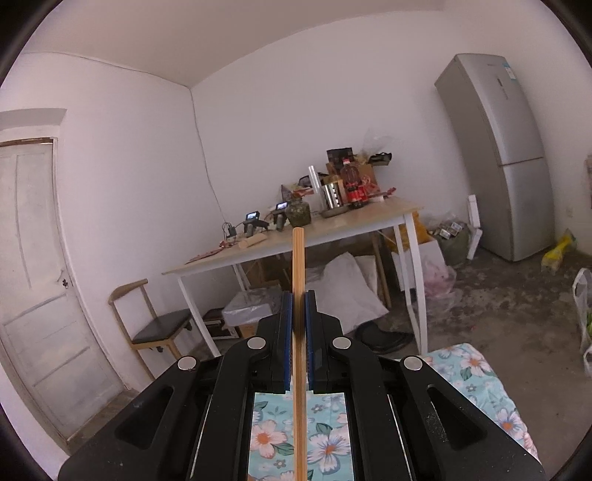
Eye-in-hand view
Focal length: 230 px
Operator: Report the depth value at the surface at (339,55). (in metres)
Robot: I'd say 1.65 m.
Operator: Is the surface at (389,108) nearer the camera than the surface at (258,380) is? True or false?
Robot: false
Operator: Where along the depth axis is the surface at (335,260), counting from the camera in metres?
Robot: Somewhere near 1.39 m.
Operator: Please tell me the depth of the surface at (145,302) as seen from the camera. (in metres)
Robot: Approximately 1.27 m.
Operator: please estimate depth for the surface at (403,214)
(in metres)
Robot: 0.69 m from the camera.
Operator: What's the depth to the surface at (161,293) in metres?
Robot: The surface at (161,293) sits about 1.43 m away.
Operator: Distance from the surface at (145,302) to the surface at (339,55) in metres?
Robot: Just about 2.71 m.
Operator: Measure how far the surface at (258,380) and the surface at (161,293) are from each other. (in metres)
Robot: Looks like 1.75 m.
